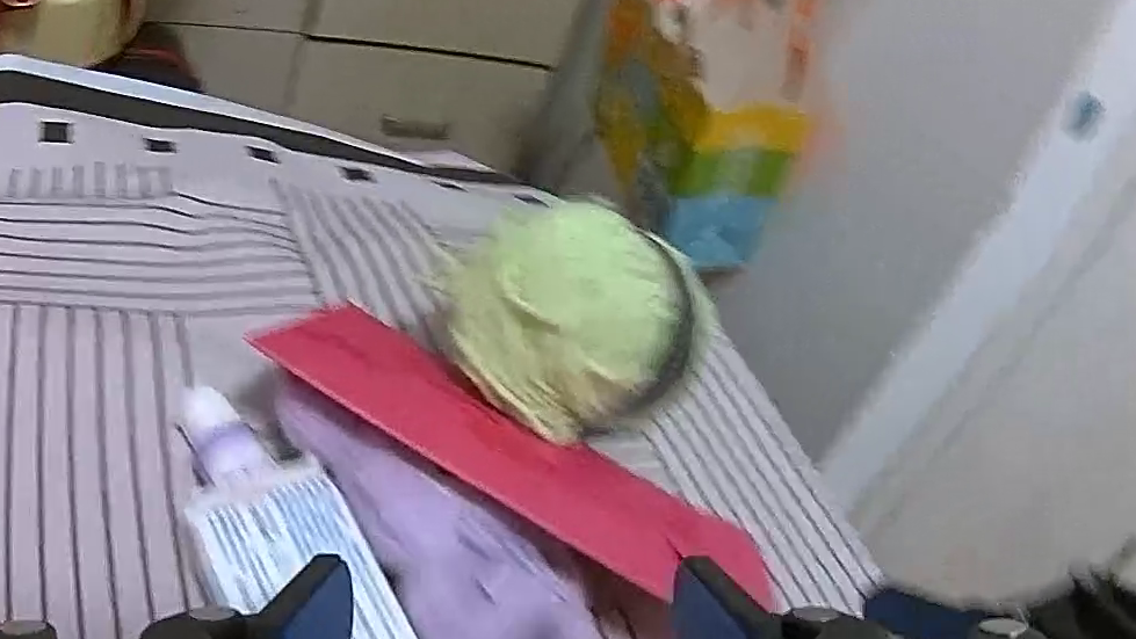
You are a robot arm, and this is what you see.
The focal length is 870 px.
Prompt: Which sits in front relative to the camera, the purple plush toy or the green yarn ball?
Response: the purple plush toy

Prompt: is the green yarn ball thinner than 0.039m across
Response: no

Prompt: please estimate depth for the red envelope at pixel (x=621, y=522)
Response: 0.259m

